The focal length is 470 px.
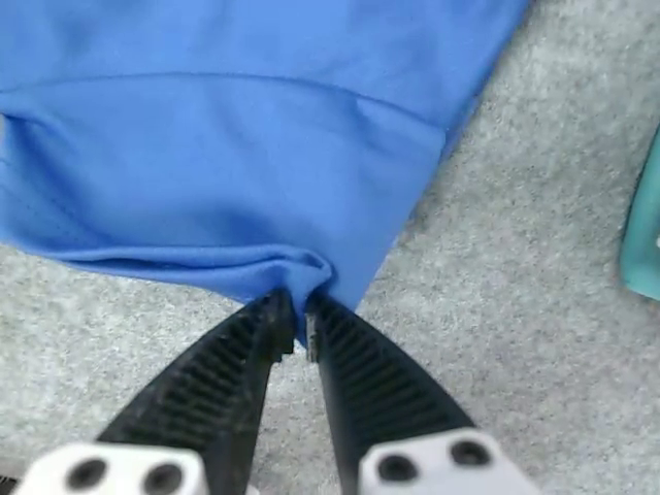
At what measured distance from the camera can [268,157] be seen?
0.511ft

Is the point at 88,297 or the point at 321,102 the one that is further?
the point at 88,297

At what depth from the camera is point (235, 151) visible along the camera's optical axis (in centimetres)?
15.5

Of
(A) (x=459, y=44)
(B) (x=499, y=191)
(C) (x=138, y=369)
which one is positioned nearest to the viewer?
(A) (x=459, y=44)

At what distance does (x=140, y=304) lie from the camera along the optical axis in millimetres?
181

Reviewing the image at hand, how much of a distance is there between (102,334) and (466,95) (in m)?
0.160

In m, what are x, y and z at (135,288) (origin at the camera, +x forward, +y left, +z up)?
(0.178, 0.072, -0.018)

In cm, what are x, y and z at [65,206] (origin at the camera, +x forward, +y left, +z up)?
(16.1, 8.9, 1.2)

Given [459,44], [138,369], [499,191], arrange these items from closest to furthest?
[459,44] < [499,191] < [138,369]

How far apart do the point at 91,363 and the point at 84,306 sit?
2.6 cm

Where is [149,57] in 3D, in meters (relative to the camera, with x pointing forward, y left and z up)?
(0.146, 0.055, 0.057)

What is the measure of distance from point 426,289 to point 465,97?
7.1cm

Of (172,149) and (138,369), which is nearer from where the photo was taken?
(172,149)

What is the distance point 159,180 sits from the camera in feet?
0.521

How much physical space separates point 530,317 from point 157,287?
0.145 metres

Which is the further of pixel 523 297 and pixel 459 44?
pixel 523 297

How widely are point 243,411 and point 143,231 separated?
0.309 ft

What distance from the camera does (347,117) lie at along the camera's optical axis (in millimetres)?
151

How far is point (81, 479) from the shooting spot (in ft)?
0.238

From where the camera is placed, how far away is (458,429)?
0.083 m

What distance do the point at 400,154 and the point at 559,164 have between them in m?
0.057

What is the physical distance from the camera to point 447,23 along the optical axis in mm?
141

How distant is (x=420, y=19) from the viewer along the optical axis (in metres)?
0.141
